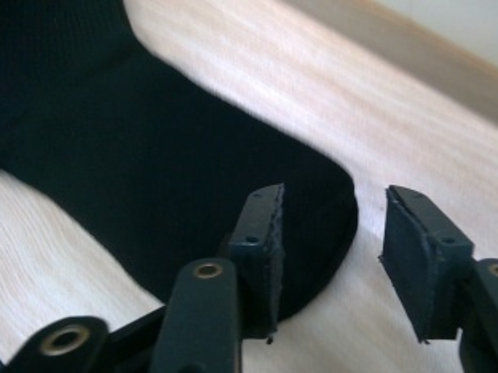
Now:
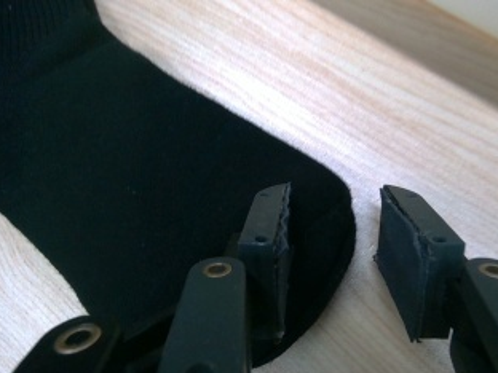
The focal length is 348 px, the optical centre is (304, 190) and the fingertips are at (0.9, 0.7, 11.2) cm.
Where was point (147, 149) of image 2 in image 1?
[177, 143]
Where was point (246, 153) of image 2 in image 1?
[264, 147]
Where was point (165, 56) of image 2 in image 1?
[191, 64]
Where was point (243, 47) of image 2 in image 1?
[260, 57]
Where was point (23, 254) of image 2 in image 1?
[67, 235]
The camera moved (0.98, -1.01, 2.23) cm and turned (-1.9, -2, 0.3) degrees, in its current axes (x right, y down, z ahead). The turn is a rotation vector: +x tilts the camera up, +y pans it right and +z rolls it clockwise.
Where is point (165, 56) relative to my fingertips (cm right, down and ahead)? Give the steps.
Same point in image 1: (191, 64)
Lens distortion: small
Without the rotation = (191, 64) rotated by (1.9, 2, -0.3) degrees = (202, 53)
Shift in x = 202 − 165 = 37 px
Pixels from centre = 202 − 304 = -102 px
Depth = (focal length × move right − pixels from centre × move ahead) / shift = (348 × 0.98 − (-102) × 2.23) / 37 = (341.04 − (-227.46)) / 37 = 568.5 / 37 = 15.4 cm
Right of the camera = (x − centre x) × depth / focal length = (165 − 304) × 15.4 / 348 = -6.2 cm
Down from the camera = (y − centre y) × depth / focal length = (56 − 190) × 15.4 / 348 = -5.9 cm
Offset = (right, down, depth) − fingertips = (-6.2, -5.9, 15.4) − (0.9, 0.7, 11.2) = (-7.1, -6.6, 4.2) cm
Between the fingers? no
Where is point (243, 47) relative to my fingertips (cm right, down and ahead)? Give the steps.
Same point in image 1: (260, 57)
Lens distortion: small
Without the rotation = (260, 57) rotated by (1.9, 2, -0.3) degrees = (271, 44)
Shift in x = 271 − 243 = 28 px
Pixels from centre = 271 − 304 = -33 px
Depth = (focal length × move right − pixels from centre × move ahead) / shift = (348 × 0.98 − (-33) × 2.23) / 28 = (341.04 − (-73.59)) / 28 = 414.63 / 28 = 14.8 cm
Right of the camera = (x − centre x) × depth / focal length = (243 − 304) × 14.8 / 348 = -2.6 cm
Down from the camera = (y − centre y) × depth / focal length = (47 − 190) × 14.8 / 348 = -6.1 cm
Offset = (right, down, depth) − fingertips = (-2.6, -6.1, 14.8) − (0.9, 0.7, 11.2) = (-3.5, -6.8, 3.6) cm
Between the fingers? no
